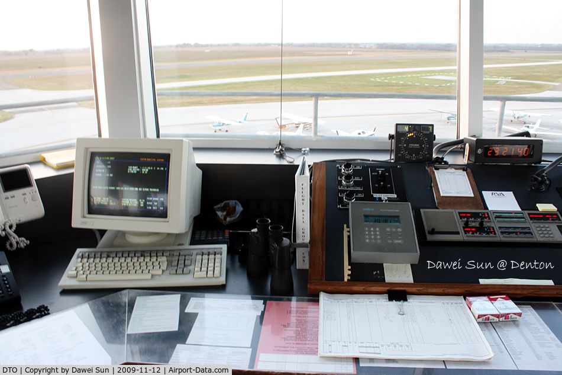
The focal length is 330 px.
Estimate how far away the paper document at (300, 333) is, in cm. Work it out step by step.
Opposite edges: (255, 360), (354, 360)
Actual size ≈ 30.0 cm
Size in pixels = 354 - 255 = 99 px
Depth = focal length · actual size / size in pixels = 330 · 30.0 / 99 = 100.0 cm
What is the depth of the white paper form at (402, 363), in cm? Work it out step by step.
Opposite edges: (359, 362), (444, 364)
Actual size ≈ 23.6 cm
Size in pixels = √((444 - 359)² + (364 - 362)²) = 85 px
Depth = focal length · actual size / size in pixels = 330 · 23.6 / 85 = 91.6 cm
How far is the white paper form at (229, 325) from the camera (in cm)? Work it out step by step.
Opposite edges: (185, 310), (260, 314)
Actual size ≈ 24.9 cm
Size in pixels = √((260 - 185)² + (314 - 310)²) = 75 px
Depth = focal length · actual size / size in pixels = 330 · 24.9 / 75 = 109.6 cm
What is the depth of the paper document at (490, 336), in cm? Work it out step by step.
Opposite edges: (444, 362), (514, 363)
Actual size ≈ 19.4 cm
Size in pixels = √((514 - 444)² + (363 - 362)²) = 70 px
Depth = focal length · actual size / size in pixels = 330 · 19.4 / 70 = 91.5 cm
